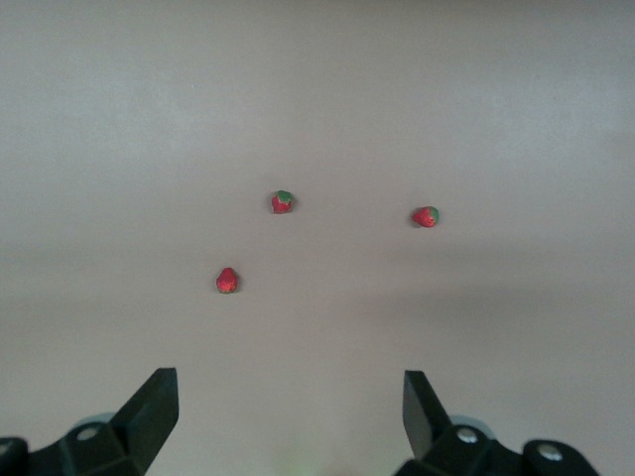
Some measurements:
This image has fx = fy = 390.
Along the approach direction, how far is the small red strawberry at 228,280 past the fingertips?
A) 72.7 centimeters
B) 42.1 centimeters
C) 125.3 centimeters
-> B
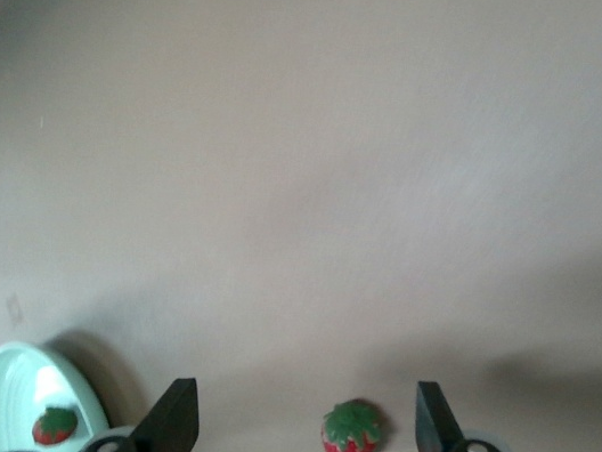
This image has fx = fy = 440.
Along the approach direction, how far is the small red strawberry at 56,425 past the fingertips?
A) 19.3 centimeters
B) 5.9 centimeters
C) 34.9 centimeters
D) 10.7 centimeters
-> A
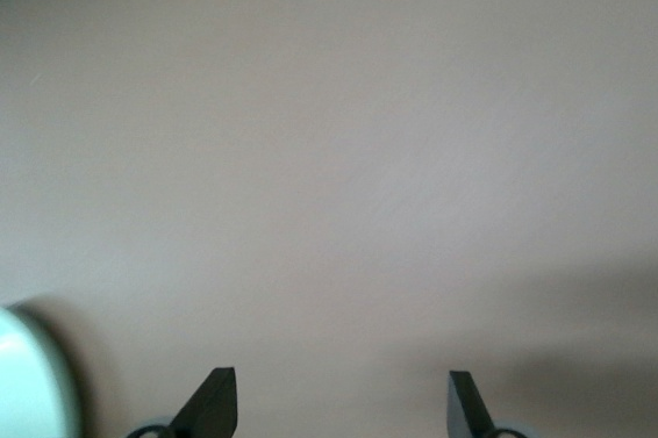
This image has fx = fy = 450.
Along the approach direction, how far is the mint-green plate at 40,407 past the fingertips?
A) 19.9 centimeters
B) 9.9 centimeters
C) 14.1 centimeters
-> A
